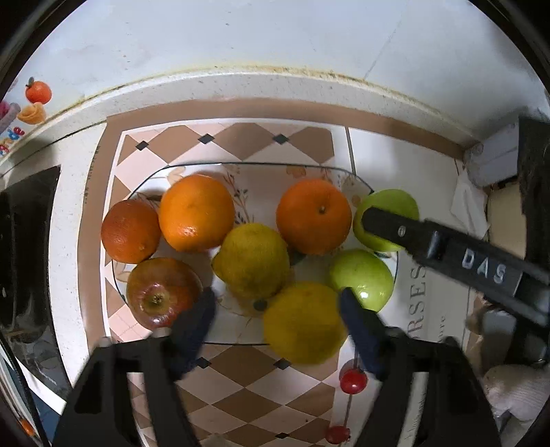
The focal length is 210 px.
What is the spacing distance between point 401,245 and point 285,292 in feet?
0.264

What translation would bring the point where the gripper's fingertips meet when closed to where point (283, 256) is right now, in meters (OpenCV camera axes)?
(0.005, -0.019, 0.015)

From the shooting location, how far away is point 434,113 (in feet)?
0.687

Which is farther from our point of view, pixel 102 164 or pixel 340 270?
pixel 102 164

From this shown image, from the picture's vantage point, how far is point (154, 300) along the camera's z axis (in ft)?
0.397

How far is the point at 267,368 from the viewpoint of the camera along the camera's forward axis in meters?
0.185

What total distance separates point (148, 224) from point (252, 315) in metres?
0.119

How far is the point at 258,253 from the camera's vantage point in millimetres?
138

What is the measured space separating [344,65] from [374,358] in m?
0.263

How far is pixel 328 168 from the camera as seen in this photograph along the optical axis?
0.186 meters

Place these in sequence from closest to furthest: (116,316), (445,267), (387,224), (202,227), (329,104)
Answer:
1. (445,267)
2. (387,224)
3. (202,227)
4. (116,316)
5. (329,104)

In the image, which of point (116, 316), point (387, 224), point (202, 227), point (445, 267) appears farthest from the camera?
point (116, 316)

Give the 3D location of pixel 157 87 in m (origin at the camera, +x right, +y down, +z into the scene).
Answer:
(-0.140, -0.172, 0.173)

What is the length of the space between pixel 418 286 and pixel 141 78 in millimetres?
427

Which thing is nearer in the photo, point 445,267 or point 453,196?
point 445,267

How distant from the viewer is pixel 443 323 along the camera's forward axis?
0.214m

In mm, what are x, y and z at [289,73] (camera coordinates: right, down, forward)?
(14, -178, 183)

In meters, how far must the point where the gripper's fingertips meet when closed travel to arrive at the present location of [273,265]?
0.017

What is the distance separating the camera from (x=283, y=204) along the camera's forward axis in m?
0.163

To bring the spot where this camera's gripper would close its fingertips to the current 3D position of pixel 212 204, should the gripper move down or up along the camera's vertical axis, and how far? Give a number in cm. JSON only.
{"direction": "up", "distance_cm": 5.6}

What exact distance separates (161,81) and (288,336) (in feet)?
0.925

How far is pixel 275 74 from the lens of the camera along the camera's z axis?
0.599ft

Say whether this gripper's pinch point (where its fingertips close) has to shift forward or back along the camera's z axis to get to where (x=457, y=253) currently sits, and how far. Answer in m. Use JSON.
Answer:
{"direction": "back", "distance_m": 0.070}

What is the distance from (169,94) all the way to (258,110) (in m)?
0.114

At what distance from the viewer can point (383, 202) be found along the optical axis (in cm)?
14.5

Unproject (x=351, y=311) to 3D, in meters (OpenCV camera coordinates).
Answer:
(0.034, 0.035, 0.087)
